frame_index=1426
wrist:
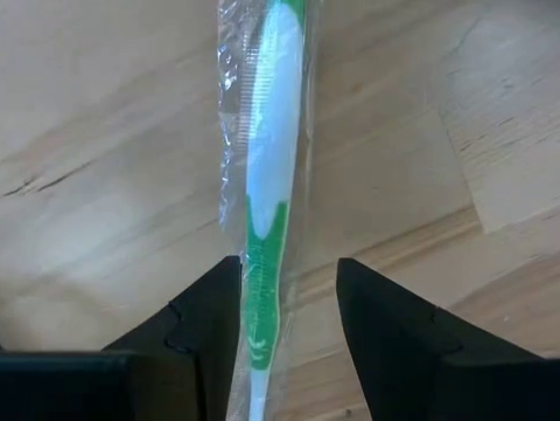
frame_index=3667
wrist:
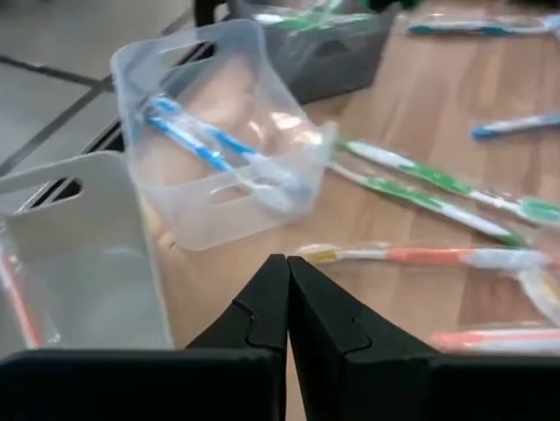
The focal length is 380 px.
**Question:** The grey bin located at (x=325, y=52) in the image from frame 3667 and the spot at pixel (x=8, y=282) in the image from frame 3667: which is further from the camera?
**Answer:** The grey bin located at (x=325, y=52) in the image from frame 3667.

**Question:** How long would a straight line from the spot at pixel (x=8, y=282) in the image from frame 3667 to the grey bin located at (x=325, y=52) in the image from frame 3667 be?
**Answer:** About 32.9 cm.

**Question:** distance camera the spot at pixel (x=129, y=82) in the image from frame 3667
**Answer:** About 33.7 cm.

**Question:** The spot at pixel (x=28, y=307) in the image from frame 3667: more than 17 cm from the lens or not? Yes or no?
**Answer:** Yes.

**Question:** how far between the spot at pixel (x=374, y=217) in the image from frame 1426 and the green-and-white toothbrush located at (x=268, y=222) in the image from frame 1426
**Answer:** About 3.3 cm.

